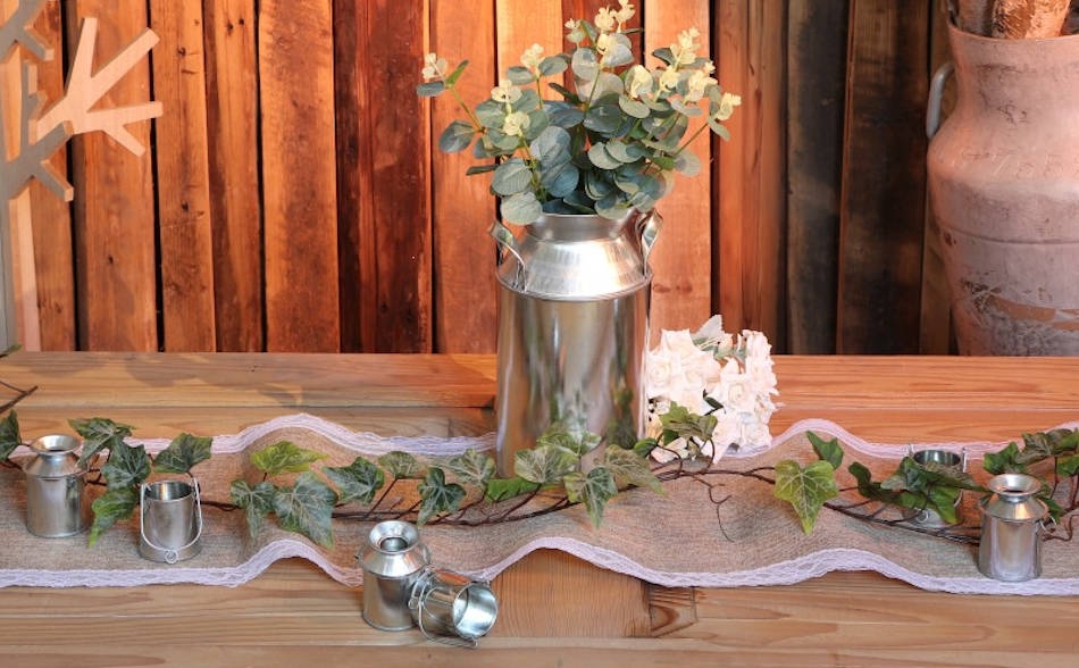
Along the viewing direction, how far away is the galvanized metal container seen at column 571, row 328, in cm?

160.9

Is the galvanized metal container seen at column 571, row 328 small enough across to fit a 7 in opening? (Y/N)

Y.

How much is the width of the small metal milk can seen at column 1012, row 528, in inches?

1.5

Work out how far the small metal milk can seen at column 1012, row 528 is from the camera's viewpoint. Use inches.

59.9

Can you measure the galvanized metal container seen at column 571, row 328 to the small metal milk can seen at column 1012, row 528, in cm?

32.2

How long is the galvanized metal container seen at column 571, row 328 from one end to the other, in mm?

183

